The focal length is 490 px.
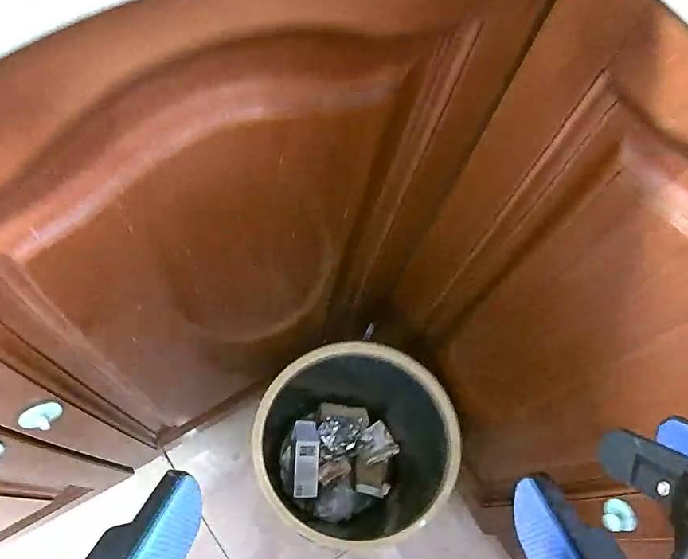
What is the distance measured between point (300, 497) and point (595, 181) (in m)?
0.565

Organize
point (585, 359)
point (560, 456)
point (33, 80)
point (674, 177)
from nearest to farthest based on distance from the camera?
point (33, 80), point (674, 177), point (585, 359), point (560, 456)

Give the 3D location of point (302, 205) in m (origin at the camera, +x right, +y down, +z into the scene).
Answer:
(-0.027, -0.049, 0.321)

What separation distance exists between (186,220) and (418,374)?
402mm

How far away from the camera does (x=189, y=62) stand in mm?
162

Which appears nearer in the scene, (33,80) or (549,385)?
(33,80)

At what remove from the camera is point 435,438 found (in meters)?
0.599

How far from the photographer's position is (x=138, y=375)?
0.401 meters

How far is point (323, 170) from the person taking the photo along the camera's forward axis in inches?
11.63

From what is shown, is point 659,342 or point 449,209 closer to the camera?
point 659,342

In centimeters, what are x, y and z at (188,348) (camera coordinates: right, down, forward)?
(-14.1, 5.9, 42.8)

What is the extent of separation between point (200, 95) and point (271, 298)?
280mm

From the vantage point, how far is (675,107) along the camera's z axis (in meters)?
0.205

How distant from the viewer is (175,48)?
0.151 metres

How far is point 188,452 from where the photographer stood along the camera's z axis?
68.5 centimetres

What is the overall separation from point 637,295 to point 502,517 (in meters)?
0.477

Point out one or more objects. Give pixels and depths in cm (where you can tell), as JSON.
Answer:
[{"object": "tiled floor", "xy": [231, 467], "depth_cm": 68.7}, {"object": "round trash bin", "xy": [271, 476]}]

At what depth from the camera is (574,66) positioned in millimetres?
251
